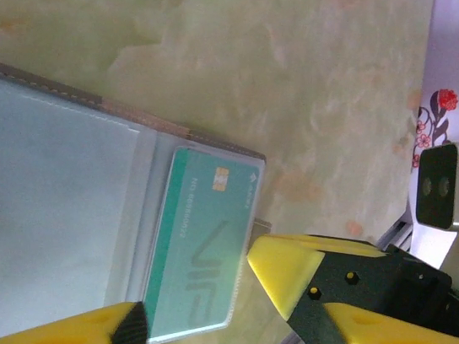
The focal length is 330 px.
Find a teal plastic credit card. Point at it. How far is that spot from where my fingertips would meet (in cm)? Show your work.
Where the fingertips would meet: at (230, 298), depth ~ 9.5 cm
Teal plastic credit card: at (203, 230), depth ~ 15.7 cm
Forward = object depth - fingertip depth = 15.7 - 9.5 = 6.2 cm
Right of the fingertips ~ -1.2 cm
Down from the fingertips ~ -1.3 cm
Total distance = sqrt(forward**2 + right**2 + down**2) = sqrt(6.2**2 + (-1.2)**2 + (-1.3)**2) = 6.4 cm
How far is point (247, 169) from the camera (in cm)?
17.3
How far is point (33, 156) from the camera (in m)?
0.10
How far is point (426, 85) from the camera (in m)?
0.47
